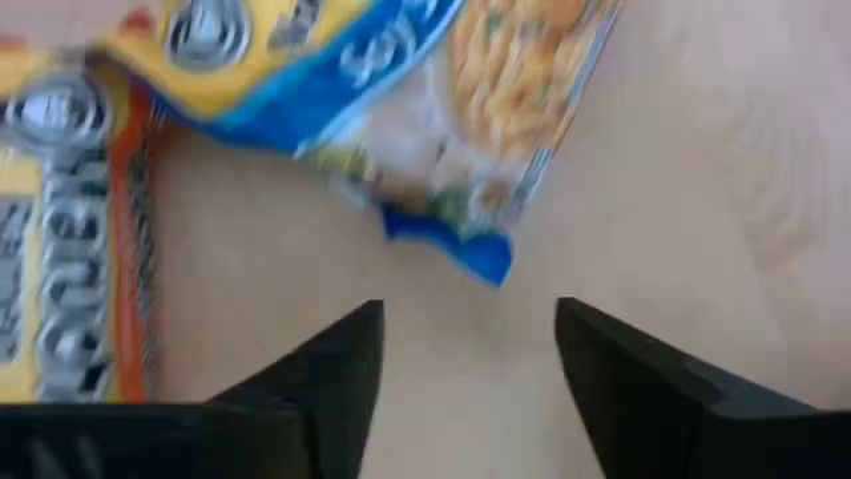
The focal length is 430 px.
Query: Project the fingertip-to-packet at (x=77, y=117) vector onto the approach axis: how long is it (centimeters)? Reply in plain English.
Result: Approximately 1.2 cm.
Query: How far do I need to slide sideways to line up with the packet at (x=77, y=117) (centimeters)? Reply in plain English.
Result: I'd say 9.6 cm left.
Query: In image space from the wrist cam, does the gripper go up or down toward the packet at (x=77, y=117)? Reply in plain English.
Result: Head up to aim at the packet at (x=77, y=117).
